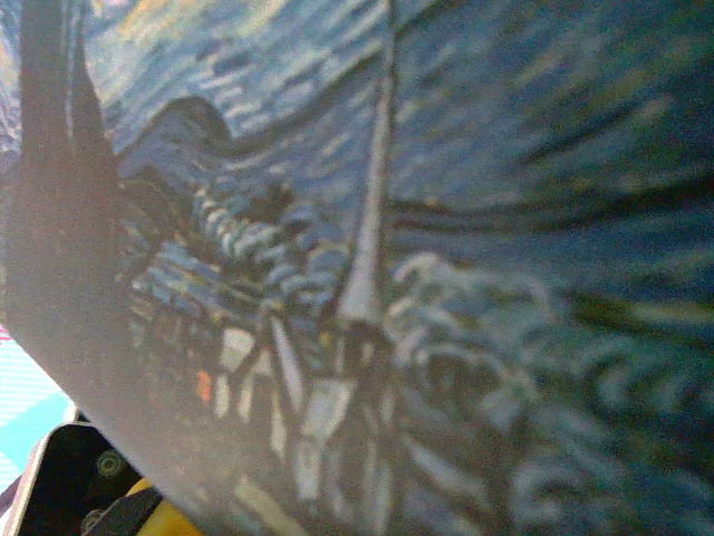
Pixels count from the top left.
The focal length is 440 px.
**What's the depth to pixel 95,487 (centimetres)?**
Somewhere near 14.8 centimetres.

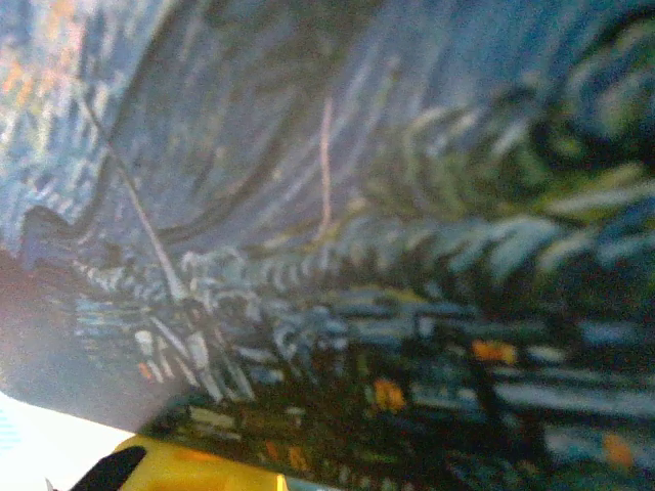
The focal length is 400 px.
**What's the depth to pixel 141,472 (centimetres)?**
Somewhere near 5.7 centimetres.

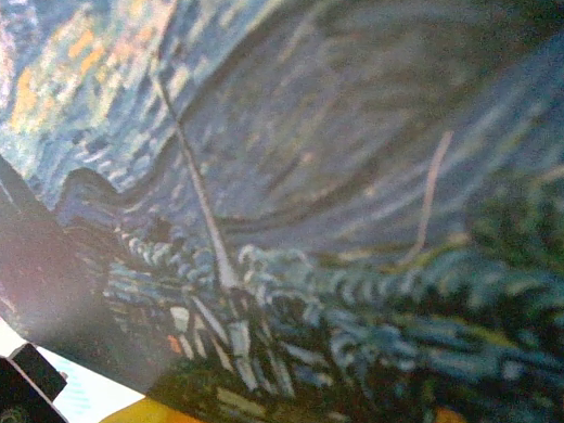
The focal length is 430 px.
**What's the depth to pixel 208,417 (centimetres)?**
Somewhere near 6.0 centimetres.

